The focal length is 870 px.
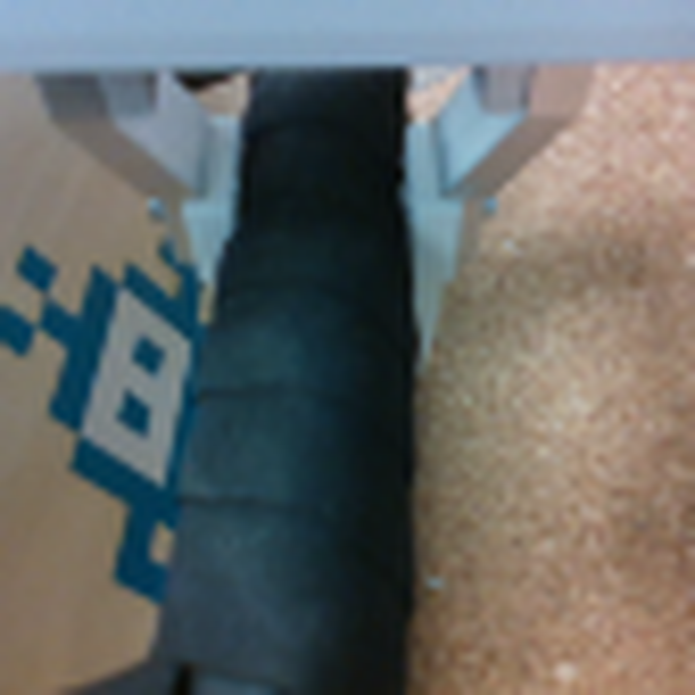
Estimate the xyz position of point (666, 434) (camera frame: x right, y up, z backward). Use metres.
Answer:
(0.088, -0.024, -0.247)

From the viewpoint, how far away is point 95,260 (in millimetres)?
210

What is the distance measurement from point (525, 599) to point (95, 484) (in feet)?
0.41

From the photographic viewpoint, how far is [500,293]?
0.31 m

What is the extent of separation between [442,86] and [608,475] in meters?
0.17

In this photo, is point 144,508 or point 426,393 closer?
point 144,508

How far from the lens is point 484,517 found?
0.869 ft

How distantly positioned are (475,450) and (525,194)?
105 millimetres

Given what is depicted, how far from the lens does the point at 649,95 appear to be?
31.8cm

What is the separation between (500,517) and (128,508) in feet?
0.38

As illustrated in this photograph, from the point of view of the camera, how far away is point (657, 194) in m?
0.29

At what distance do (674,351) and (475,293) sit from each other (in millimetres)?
77

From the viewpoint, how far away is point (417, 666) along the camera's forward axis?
0.824 feet

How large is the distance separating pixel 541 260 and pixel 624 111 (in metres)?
0.07

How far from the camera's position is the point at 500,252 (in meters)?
0.32

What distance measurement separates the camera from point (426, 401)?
298 mm

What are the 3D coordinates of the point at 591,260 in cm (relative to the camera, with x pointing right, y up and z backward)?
(7.9, 3.0, -29.3)

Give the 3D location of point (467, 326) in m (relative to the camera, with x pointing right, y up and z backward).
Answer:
(0.039, 0.008, -0.307)

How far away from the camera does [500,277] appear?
311 mm
